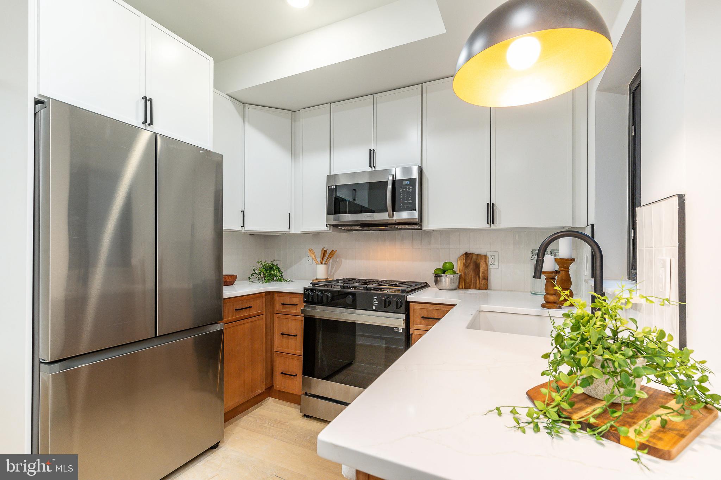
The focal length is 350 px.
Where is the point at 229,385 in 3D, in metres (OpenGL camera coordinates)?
(-0.89, -0.99, -2.34)

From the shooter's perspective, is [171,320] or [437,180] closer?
[171,320]

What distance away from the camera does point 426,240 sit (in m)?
2.83

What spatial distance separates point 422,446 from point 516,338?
2.49ft

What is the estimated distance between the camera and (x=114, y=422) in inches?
60.3

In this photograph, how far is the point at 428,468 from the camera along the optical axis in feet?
1.55

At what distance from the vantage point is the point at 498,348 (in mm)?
1025

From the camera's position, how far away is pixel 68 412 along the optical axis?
1.39 meters

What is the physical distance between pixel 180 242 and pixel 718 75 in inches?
81.9

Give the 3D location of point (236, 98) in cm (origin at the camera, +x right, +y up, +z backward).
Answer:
(-101, 116, -281)

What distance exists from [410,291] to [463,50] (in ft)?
5.63

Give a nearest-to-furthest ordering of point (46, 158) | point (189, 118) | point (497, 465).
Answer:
point (497, 465) < point (46, 158) < point (189, 118)

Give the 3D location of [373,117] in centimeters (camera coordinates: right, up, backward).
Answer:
(10, 96, -272)

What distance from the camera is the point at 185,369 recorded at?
185 cm

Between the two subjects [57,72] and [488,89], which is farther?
[57,72]

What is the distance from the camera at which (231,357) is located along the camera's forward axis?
7.77 ft

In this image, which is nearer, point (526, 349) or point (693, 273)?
point (693, 273)

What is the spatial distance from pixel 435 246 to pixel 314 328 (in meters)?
1.15

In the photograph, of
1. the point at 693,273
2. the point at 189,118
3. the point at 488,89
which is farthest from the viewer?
the point at 189,118

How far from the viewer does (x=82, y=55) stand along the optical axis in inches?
58.6

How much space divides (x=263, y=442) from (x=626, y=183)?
2541 millimetres

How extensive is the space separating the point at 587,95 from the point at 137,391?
292cm

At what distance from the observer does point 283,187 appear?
301 cm
